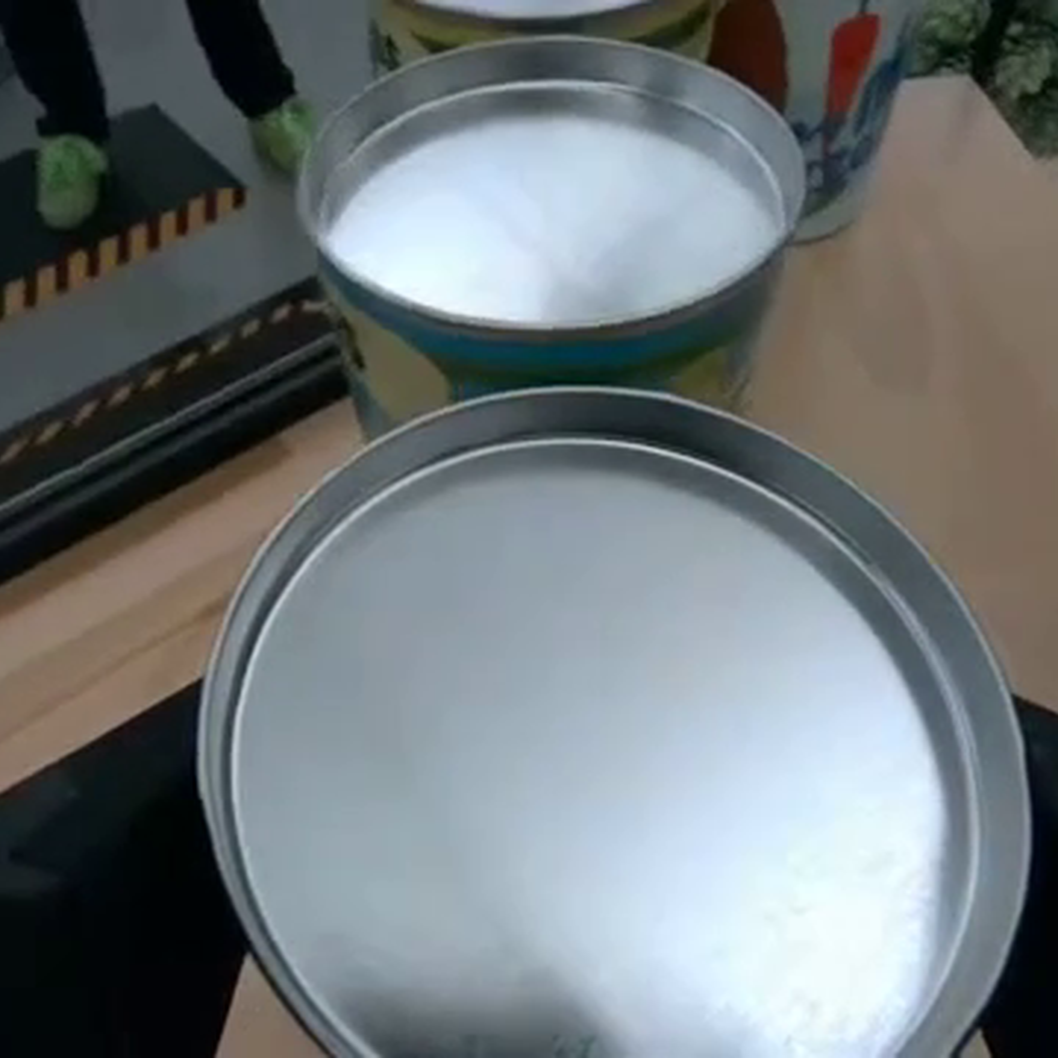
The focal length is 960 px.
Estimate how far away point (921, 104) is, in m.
0.318
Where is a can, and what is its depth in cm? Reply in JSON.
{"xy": [609, 771], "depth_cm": 8.2}
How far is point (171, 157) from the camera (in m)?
2.031
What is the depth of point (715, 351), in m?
0.122
